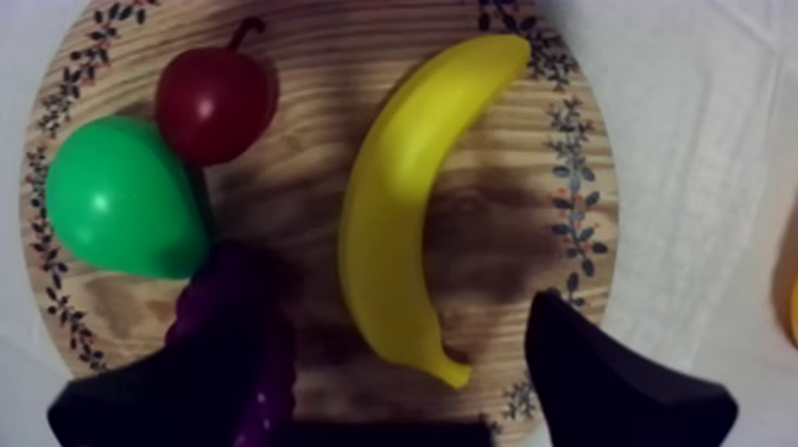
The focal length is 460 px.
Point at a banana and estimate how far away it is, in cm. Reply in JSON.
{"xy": [398, 214], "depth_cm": 16.1}
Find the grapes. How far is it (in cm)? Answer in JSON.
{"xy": [274, 371], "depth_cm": 18.3}
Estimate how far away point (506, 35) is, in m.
0.163
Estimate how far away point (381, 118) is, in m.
0.160
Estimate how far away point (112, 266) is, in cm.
15.2
